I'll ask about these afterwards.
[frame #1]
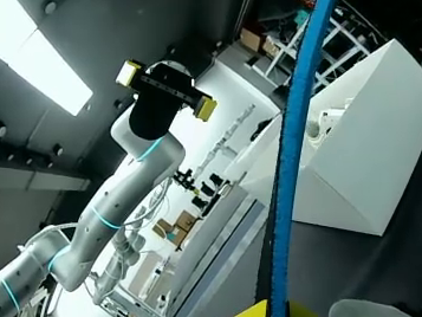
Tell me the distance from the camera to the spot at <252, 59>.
489cm
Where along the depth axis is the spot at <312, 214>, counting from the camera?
38cm
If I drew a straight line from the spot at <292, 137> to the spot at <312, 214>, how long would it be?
35cm
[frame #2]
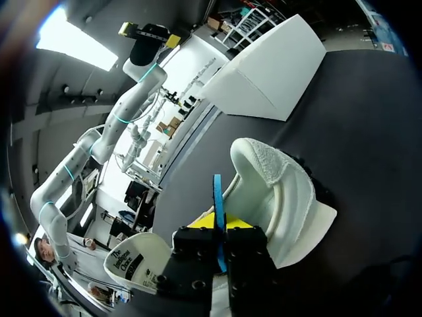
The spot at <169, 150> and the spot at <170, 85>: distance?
323cm
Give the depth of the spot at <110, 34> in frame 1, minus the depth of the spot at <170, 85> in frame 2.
-66cm
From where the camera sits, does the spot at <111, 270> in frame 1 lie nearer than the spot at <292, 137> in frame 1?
no
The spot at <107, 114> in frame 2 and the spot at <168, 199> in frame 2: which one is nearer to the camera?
the spot at <168, 199> in frame 2
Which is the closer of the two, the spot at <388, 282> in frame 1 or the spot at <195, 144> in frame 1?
the spot at <388, 282> in frame 1
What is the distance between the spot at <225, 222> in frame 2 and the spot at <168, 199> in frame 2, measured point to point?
60cm
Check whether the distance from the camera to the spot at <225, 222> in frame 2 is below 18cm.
yes
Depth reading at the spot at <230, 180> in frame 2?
29cm
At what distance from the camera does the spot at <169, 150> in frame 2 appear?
170cm
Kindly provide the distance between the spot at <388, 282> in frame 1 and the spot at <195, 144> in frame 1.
457cm
